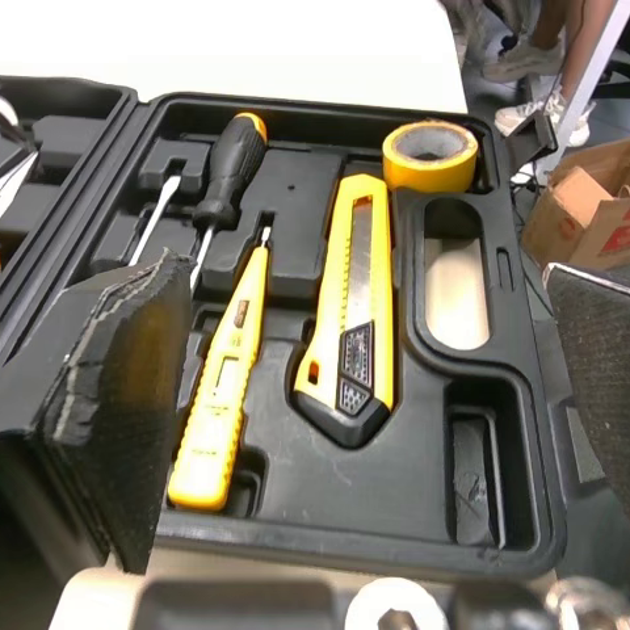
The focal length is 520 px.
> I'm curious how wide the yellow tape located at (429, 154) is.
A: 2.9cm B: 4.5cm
B
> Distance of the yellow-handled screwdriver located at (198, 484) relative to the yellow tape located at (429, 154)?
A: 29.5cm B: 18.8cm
B
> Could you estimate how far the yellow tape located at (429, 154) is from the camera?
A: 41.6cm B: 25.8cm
B
